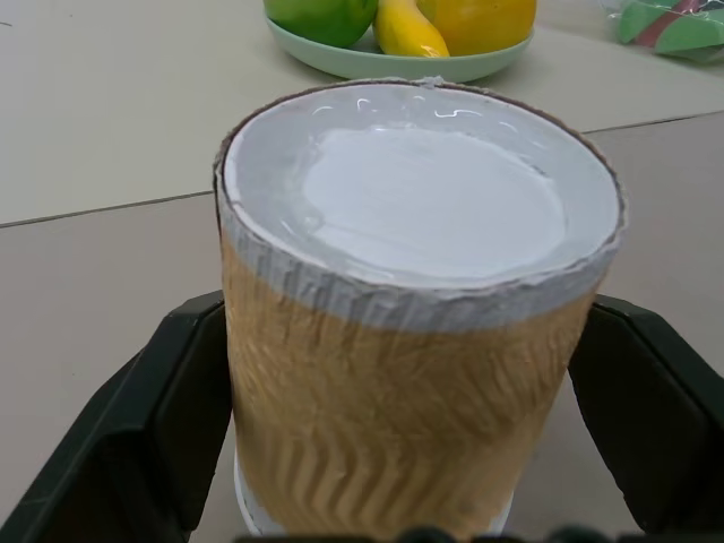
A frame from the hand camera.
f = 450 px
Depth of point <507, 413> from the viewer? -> Its depth is about 6.1 cm.
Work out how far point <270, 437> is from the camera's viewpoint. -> The camera is 6.6 cm from point <270, 437>.
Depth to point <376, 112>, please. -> Depth: 8.1 cm.
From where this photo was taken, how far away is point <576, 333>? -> It's about 6.8 cm away.
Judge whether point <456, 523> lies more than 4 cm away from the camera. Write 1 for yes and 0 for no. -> 1
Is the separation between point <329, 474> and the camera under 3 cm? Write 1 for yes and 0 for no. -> 0
